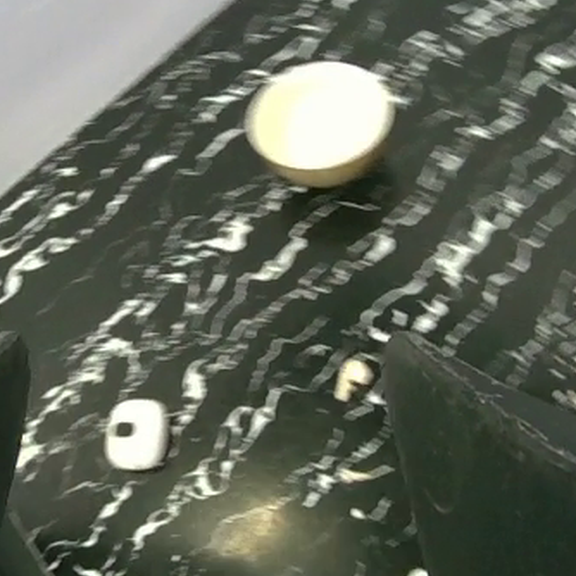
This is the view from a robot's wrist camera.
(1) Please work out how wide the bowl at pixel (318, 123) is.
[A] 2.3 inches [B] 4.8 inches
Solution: [B]
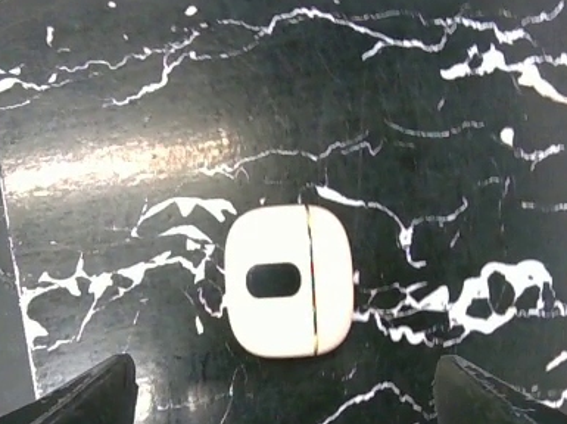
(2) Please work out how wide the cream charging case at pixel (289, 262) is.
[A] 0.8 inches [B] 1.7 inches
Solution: [B]
